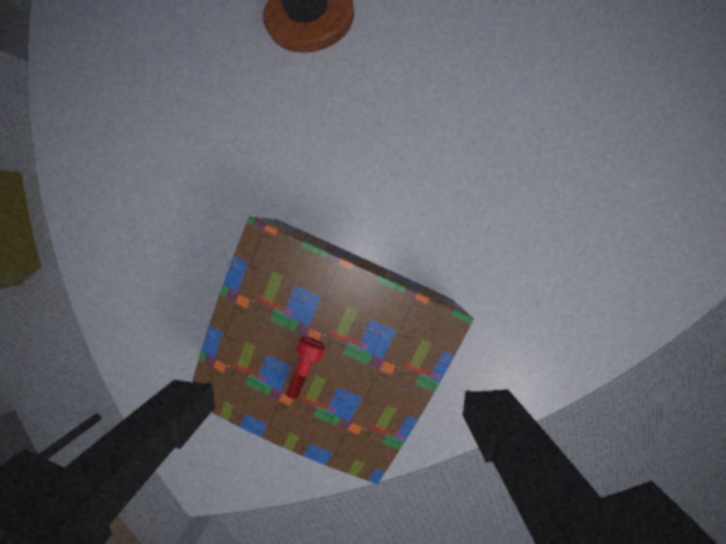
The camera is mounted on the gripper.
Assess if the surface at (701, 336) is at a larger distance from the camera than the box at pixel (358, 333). yes
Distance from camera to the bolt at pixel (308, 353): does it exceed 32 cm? no
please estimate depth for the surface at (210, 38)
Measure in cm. approximately 29.6 cm
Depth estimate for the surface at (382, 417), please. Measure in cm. approximately 25.4 cm
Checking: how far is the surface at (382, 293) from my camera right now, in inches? approximately 9.6 in
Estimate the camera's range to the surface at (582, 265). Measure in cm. approximately 31.1 cm
